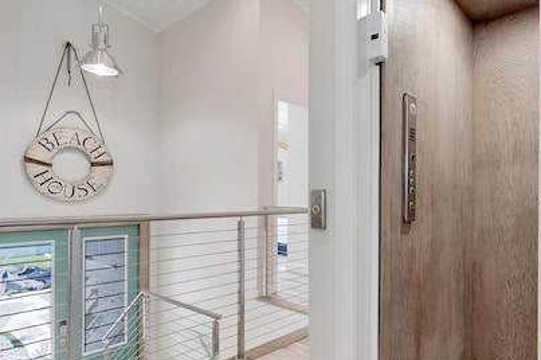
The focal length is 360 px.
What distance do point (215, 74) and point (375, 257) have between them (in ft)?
11.1

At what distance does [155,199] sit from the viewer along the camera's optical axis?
16.0ft

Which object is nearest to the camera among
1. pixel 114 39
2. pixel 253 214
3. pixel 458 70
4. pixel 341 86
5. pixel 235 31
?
pixel 341 86

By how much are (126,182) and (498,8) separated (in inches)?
164

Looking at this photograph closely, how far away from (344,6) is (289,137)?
324cm

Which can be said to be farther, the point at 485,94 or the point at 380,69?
the point at 485,94

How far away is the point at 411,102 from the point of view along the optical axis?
1.36 meters

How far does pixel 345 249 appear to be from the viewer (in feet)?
3.66

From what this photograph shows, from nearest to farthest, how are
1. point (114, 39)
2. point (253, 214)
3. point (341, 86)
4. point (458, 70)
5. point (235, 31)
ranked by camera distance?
1. point (341, 86)
2. point (458, 70)
3. point (253, 214)
4. point (235, 31)
5. point (114, 39)

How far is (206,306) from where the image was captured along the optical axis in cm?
382

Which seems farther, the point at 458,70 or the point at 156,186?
the point at 156,186

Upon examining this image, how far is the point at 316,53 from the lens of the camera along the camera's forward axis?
1259 millimetres

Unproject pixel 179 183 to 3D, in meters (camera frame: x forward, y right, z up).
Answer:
(4.50, -1.07, -0.06)

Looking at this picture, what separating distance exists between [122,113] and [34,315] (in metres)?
2.45

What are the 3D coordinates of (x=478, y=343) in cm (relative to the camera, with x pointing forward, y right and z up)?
(184, 118, -92)

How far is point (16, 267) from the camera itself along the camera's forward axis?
13.0ft

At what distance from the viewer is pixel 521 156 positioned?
1.75 m

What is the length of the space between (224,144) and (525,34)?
276 cm

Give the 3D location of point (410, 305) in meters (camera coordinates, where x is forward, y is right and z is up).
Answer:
(1.35, 0.56, -0.51)

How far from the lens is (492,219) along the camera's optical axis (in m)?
1.84

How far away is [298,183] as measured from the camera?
4.40 m

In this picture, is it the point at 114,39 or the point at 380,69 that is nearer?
the point at 380,69

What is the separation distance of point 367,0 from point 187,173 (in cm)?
346
